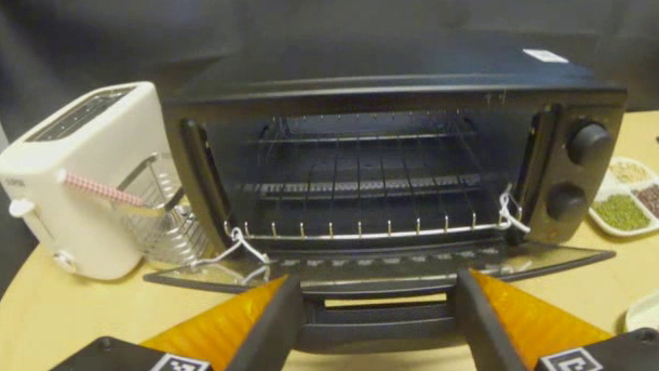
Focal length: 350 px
Q1. Which lies at the greater depth: the spot at 428,359 or the spot at 401,246?
A1. spot at 401,246

Q2. Give the 3D distance separating the spot at 213,122 and the spot at 527,173. (Unit: centimetres) Just the number.
A2. 24.3

Q3. Quick one: depth of the spot at 375,57, in centimetres? Just the number.
A3. 25.7

Q4. Is it the spot at 527,173 or the spot at 464,312 that's farther from the camera?
A4. spot at 527,173

Q5. Could you estimate how far the spot at 515,28 is from the camera, in centimetres? Just the number.
A5. 43.1

